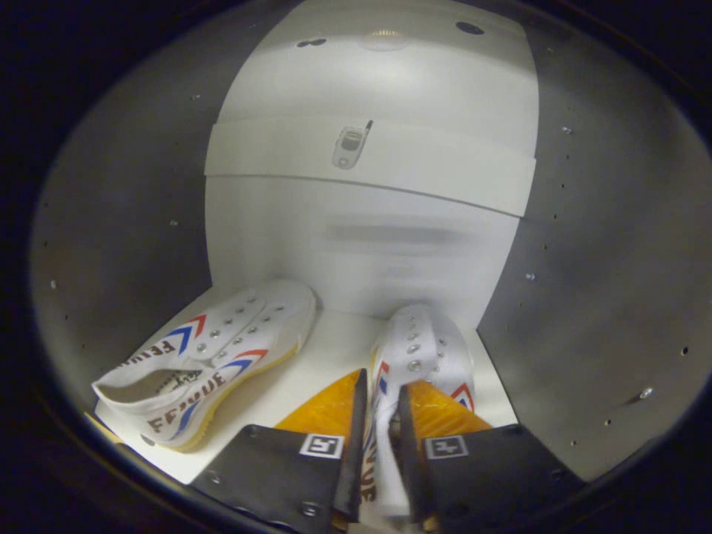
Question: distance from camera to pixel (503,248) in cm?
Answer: 21.6 cm

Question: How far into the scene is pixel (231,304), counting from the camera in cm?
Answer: 19.6 cm

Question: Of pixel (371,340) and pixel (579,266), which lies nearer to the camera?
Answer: pixel (579,266)

